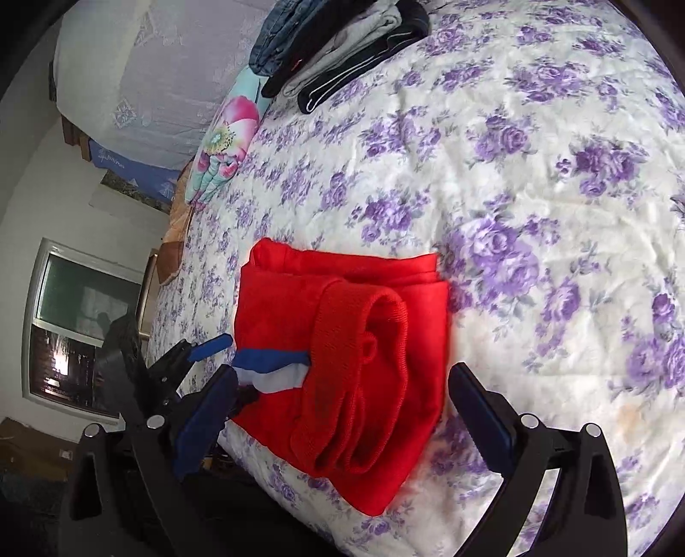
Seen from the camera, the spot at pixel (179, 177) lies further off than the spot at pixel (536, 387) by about 36.5 inches.
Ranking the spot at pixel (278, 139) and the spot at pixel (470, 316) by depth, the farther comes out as the spot at pixel (278, 139).
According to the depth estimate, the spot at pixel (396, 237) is 7.1 inches from the camera.
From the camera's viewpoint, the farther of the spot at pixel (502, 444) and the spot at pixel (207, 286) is the spot at pixel (207, 286).
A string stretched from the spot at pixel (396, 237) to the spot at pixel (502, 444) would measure 5.8 inches.
